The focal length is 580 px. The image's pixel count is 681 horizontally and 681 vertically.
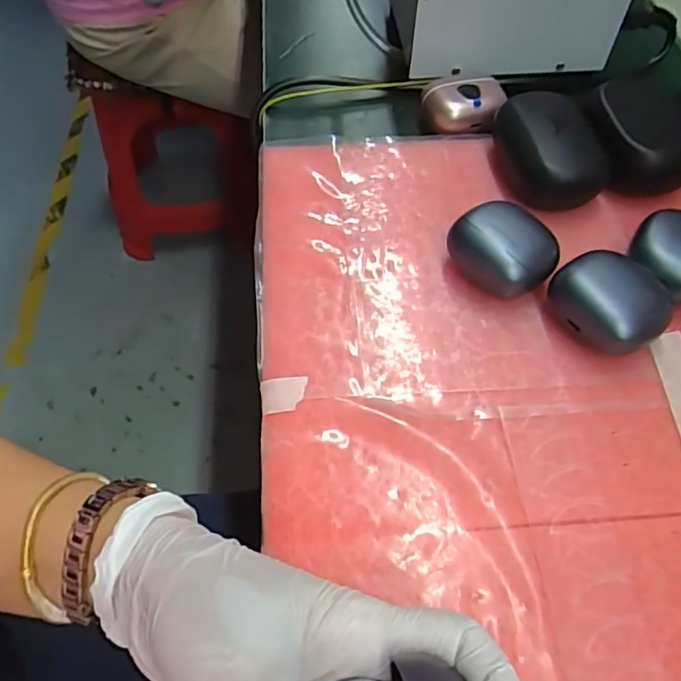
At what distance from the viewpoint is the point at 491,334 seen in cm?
31.4

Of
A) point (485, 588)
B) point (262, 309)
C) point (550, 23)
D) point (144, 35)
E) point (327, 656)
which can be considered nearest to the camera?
point (327, 656)

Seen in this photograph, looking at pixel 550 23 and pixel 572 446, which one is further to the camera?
pixel 550 23

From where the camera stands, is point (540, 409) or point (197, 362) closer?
point (540, 409)

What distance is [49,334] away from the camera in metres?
1.239

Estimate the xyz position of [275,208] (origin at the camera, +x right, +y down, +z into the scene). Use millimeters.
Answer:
(-41, -83, 363)

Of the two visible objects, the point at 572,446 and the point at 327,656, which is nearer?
the point at 327,656

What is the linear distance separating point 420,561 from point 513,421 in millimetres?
83

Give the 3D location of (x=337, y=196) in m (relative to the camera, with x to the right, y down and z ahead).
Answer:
(-0.002, -0.092, 0.370)

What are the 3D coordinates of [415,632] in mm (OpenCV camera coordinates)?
(25, 95, 188)

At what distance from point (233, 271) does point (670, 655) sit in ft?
3.499

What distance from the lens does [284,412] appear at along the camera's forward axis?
28.9 centimetres

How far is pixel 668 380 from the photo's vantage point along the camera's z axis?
0.299 meters

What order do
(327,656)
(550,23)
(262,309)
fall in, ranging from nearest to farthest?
1. (327,656)
2. (262,309)
3. (550,23)

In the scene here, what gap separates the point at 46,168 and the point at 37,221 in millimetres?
137

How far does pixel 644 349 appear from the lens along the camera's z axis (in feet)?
0.999

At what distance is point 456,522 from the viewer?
0.849 feet

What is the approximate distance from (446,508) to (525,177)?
20.6 centimetres

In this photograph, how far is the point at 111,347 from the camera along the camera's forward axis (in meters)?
1.167

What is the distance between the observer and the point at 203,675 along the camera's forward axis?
17.2 centimetres

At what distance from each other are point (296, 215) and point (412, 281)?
3.42 inches

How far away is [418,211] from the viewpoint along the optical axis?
0.365m

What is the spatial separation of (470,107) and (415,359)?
201 millimetres
